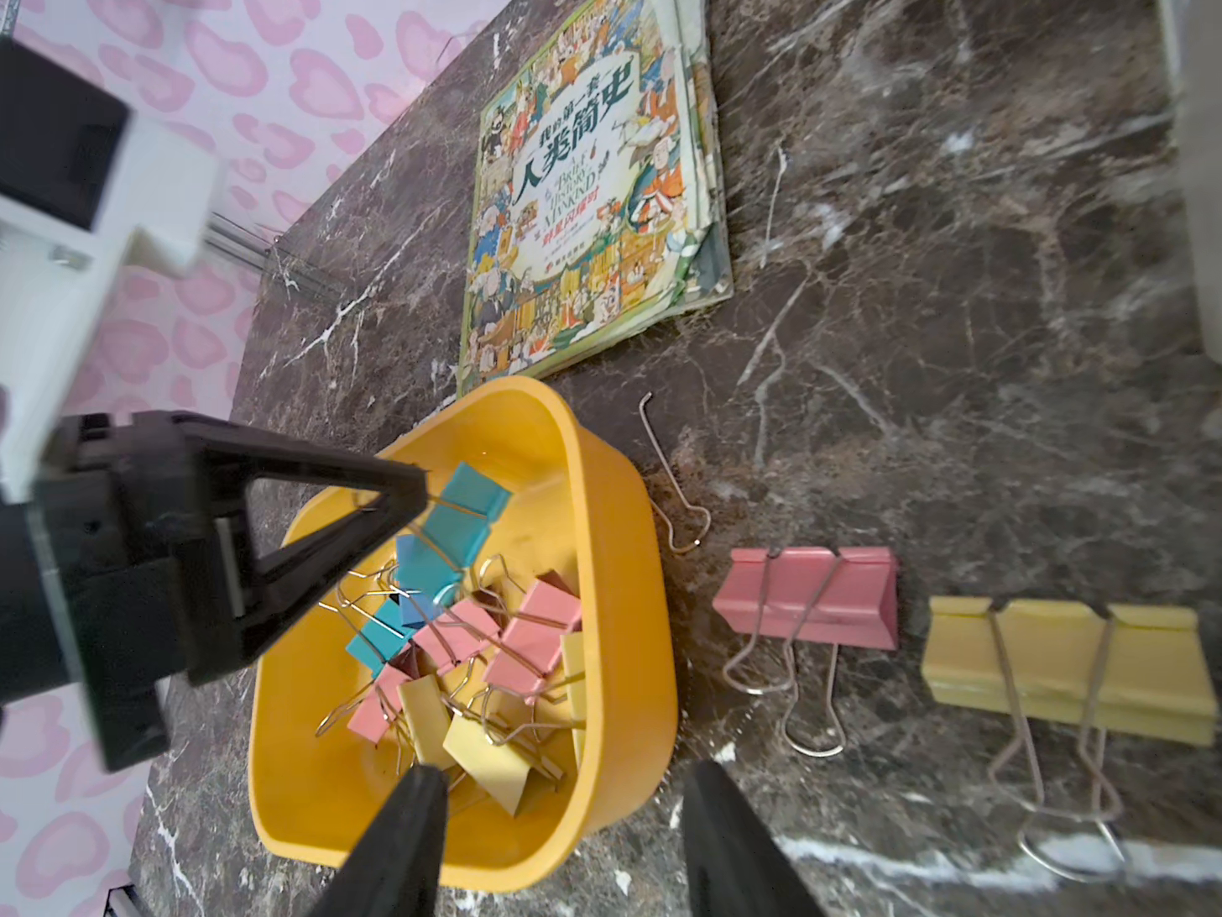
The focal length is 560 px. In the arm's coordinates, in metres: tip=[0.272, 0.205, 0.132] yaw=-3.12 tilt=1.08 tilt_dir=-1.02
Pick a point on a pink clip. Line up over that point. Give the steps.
Pink clip: at (854, 611)
Going straight down, the gripper lands at: (826, 770)
Offset right in the image ≈ 0.023 m
Offset up in the image ≈ 0.040 m
Image right, in the arm's axes = (cos(yaw), sin(yaw)) = (cos(-3.12), sin(-3.12)) = (-1.000, -0.022)
Image up, in the arm's axes = (-sin(yaw), cos(yaw)) = (0.022, -1.000)
Move = offset right × image right + offset up × image up = 0.023 × (-1.000, -0.022) + 0.040 × (0.022, -1.000) = (-0.022, -0.041) m
Goal = tip + move = (0.272, 0.205) + (-0.022, -0.041) = (0.250, 0.164) m
Length of the move = √((-0.022)² + (-0.041)²) = 0.047 m
Lined up before the move (within 0.02 m)? 0.047 ≥ 0.02, so no
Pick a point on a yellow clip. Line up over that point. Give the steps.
Yellow clip: at (1156, 699)
Going straight down, the gripper lands at: (826, 770)
Offset right in the image ≈ 0.077 m
Offset up in the image ≈ 0.016 m
Image right, in the arm's axes = (cos(yaw), sin(yaw)) = (cos(-3.12), sin(-3.12)) = (-1.000, -0.022)
Image up, in the arm's axes = (-sin(yaw), cos(yaw)) = (0.022, -1.000)
Move = offset right × image right + offset up × image up = 0.077 × (-1.000, -0.022) + 0.016 × (0.022, -1.000) = (-0.077, -0.018) m
Goal = tip + move = (0.272, 0.205) + (-0.077, -0.018) = (0.195, 0.187) m
Length of the move = √((-0.077)² + (-0.018)²) = 0.079 m
Lined up before the move (within 0.02 m)? 0.079 ≥ 0.02, so no
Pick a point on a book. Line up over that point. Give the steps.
Book: at (597, 254)
Going straight down, the gripper lands at: (826, 770)
Offset right in the image ≈ -0.068 m
Offset up in the image ≈ 0.221 m
Image right, in the arm's axes = (cos(yaw), sin(yaw)) = (cos(-3.12), sin(-3.12)) = (-1.000, -0.022)
Image up, in the arm's axes = (-sin(yaw), cos(yaw)) = (0.022, -1.000)
Move = offset right × image right + offset up × image up = -0.068 × (-1.000, -0.022) + 0.221 × (0.022, -1.000) = (0.073, -0.220) m
Goal = tip + move = (0.272, 0.205) + (0.073, -0.220) = (0.345, -0.015) m
Length of the move = √(0.073² + (-0.220)²) = 0.232 m
Lined up before the move (within 0.02 m)? 0.232 ≥ 0.02, so no
